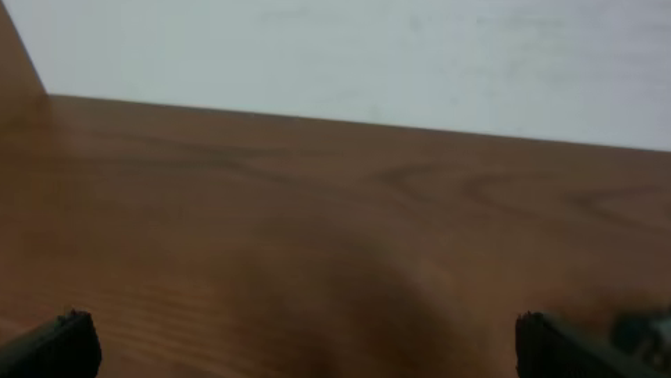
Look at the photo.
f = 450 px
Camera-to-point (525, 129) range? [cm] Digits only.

55

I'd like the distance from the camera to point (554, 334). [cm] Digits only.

9

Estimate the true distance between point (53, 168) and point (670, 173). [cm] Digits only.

70

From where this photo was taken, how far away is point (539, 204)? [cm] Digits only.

48

